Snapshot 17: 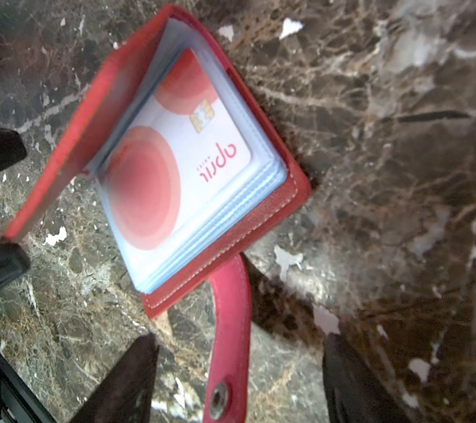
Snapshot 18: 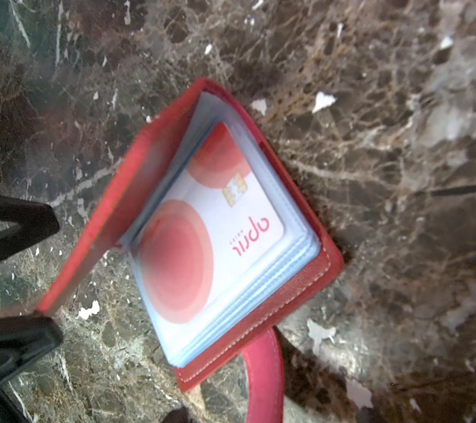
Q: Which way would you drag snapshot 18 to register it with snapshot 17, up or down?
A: up
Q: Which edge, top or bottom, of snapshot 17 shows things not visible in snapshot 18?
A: bottom
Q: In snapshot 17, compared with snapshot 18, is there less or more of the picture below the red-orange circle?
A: more
